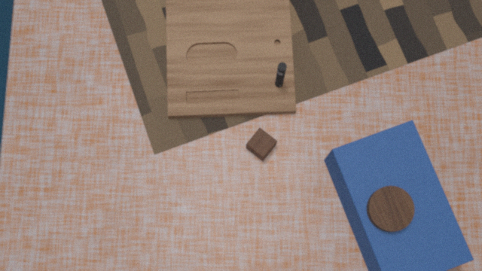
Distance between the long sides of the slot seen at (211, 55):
27 mm
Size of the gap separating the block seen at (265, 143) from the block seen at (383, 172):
50 mm
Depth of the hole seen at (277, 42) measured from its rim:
6 mm
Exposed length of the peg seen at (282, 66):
54 mm
